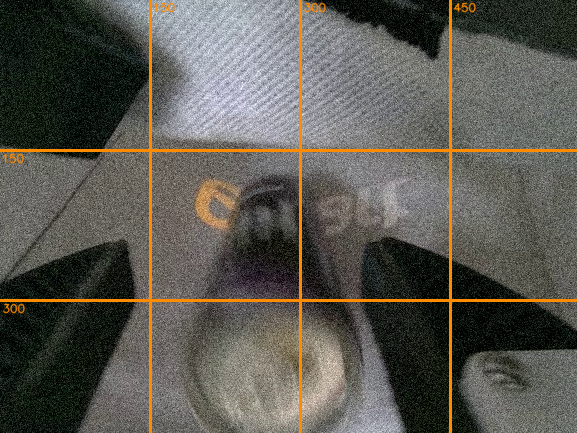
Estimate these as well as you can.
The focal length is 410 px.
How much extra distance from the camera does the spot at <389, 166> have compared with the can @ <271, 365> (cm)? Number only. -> 20.6
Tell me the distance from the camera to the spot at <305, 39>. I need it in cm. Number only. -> 7.3
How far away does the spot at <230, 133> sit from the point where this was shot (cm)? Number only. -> 9.1
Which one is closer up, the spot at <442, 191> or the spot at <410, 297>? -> spot at <410, 297>
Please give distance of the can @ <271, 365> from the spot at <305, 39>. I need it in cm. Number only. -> 7.7
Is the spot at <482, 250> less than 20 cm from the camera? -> No.
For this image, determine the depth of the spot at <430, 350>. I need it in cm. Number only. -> 7.5
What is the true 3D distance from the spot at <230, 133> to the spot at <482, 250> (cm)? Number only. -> 23.3
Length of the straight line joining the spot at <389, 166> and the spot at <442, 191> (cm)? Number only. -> 4.2
